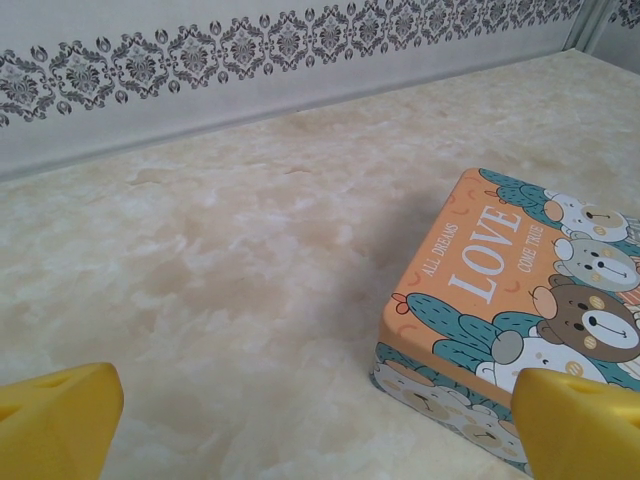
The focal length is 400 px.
camera depth of the spot at <263, 154>	442 mm
the spot at <218, 347> distance from lens	276 mm
depth of the spot at <130, 27>	405 mm
lens-to-spot at <487, 439> distance	224 mm
the spot at <505, 309>-to-spot at <95, 285> depth gap	96 mm
the spot at <501, 460> observed depth	229 mm
